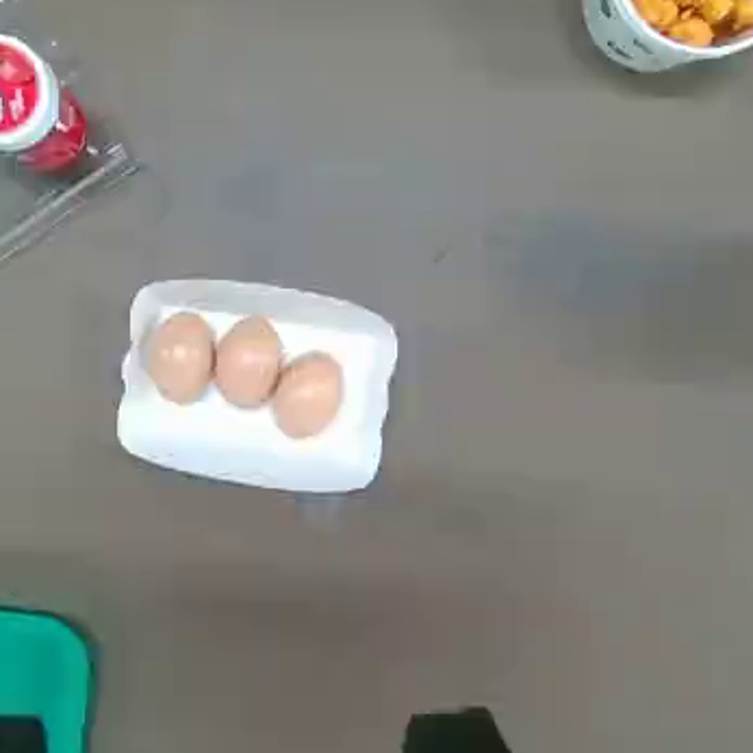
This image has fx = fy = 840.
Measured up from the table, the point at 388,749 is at 0 mm.
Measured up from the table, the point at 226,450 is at 18 mm.
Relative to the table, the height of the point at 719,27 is 31 mm.
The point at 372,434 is 19 mm above the table.
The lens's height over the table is 573 mm.
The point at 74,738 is 18 mm above the table.
